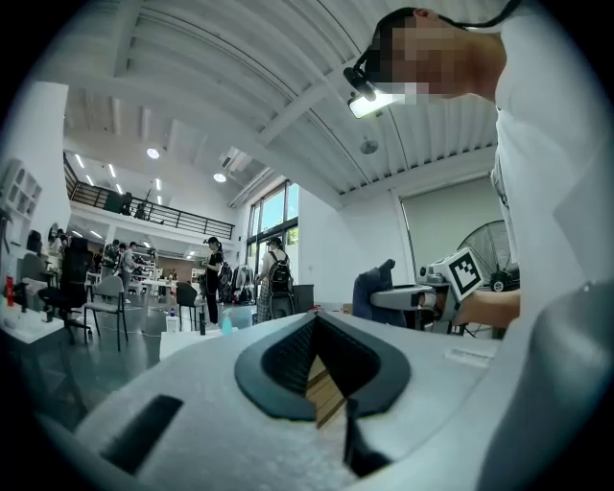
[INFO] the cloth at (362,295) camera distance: 22 centimeters
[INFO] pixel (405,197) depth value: 229 centimeters
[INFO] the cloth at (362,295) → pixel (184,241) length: 741 centimeters
